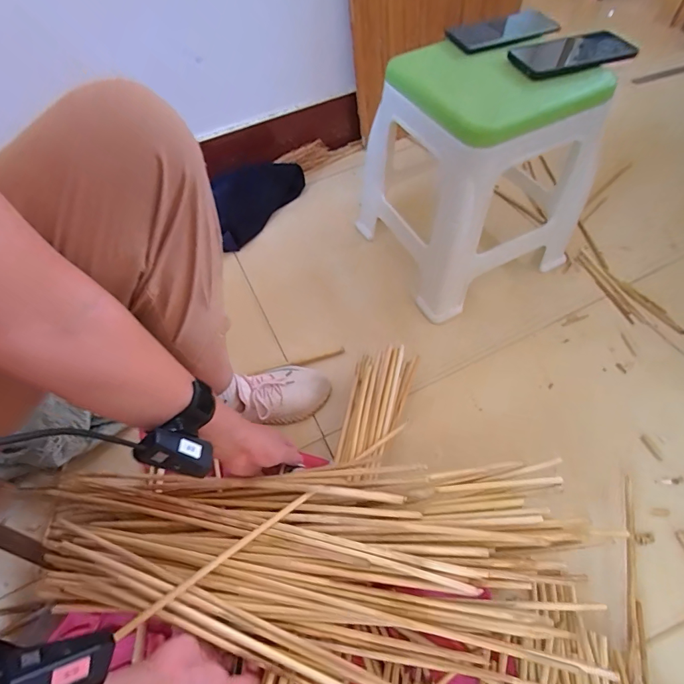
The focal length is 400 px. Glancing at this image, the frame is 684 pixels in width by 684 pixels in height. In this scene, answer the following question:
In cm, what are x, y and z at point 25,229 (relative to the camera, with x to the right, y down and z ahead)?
(-20.2, -7.2, 25.3)

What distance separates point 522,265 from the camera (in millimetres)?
816

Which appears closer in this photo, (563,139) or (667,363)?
(563,139)

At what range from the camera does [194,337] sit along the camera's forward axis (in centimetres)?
44.7

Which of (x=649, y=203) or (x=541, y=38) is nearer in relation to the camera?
(x=541, y=38)

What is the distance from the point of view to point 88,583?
0.432 metres

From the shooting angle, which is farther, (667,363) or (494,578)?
(667,363)

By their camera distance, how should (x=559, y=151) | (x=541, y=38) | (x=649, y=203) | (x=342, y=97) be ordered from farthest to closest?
1. (x=649, y=203)
2. (x=342, y=97)
3. (x=559, y=151)
4. (x=541, y=38)

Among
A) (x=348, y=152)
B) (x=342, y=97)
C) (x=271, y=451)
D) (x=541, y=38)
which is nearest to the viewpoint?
(x=271, y=451)

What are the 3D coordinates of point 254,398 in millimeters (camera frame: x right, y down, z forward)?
(-129, 84, 585)

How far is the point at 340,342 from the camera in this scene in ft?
2.428

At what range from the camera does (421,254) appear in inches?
28.18

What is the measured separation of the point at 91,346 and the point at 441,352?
1.767 ft

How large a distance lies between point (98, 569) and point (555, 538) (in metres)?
0.497

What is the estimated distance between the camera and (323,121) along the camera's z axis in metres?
1.023

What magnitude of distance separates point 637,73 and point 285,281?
115.1cm

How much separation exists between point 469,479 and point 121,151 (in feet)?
1.550

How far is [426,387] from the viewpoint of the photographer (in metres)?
0.672

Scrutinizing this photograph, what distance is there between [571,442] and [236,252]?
0.724 meters

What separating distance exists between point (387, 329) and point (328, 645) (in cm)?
48.3

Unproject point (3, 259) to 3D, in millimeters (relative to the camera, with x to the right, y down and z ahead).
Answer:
(-206, -50, 241)

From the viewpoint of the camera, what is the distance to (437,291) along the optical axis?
725 mm

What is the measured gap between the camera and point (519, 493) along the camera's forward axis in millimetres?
450
